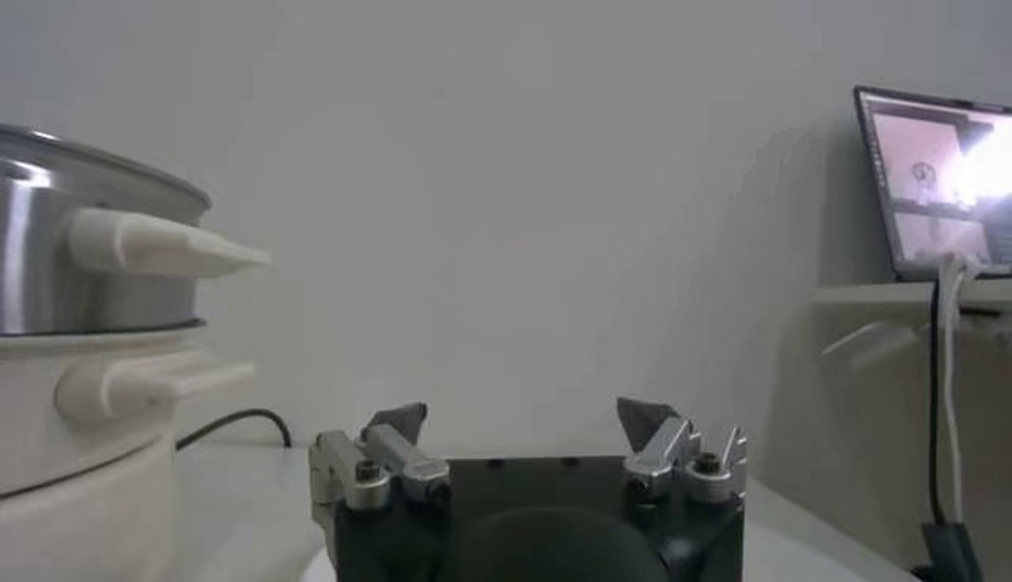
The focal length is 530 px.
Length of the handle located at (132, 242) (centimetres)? 9.2 cm.
